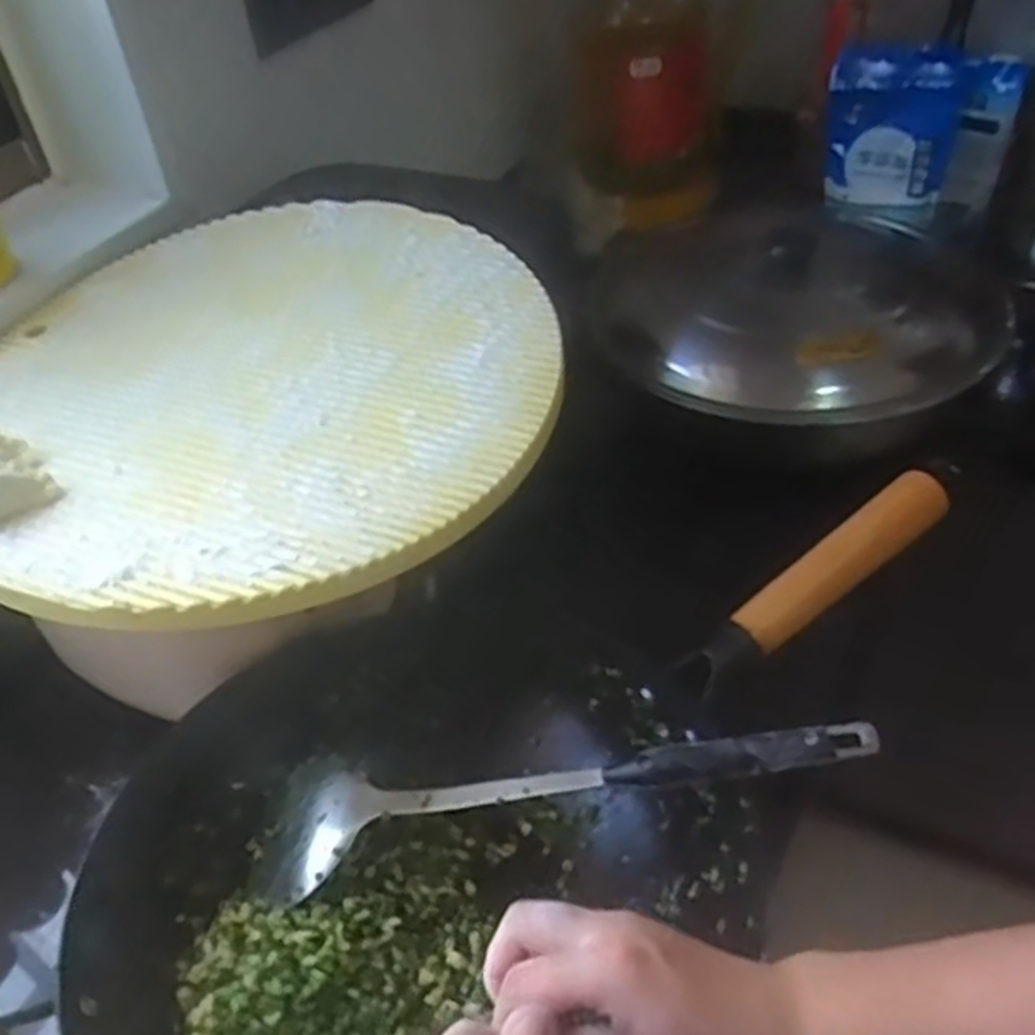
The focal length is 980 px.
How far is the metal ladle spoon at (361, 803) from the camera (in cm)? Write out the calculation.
Opposite edges: (250, 885), (872, 724)
Physical size across the view ≈ 34.0 cm
Size in pixels = √((872 - 250)² + (885 - 724)²) = 642 px
Distance from the camera = focal length × physical size / size in pixels = 980 × 34.0 / 642 = 51.9 cm
